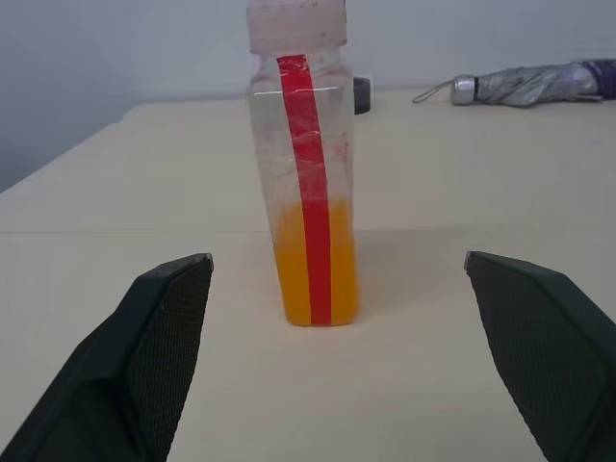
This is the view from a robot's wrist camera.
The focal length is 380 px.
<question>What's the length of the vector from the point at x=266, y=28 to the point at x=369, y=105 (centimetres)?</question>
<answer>39.6 cm.</answer>
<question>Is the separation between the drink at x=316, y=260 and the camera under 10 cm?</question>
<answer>No.</answer>
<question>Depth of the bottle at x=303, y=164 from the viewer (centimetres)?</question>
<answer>16.0 cm.</answer>
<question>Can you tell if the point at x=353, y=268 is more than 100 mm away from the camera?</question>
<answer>Yes.</answer>
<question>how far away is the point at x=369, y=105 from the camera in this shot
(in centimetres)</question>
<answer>50.8 cm.</answer>
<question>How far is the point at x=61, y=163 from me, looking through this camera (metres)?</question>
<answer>0.471 m.</answer>
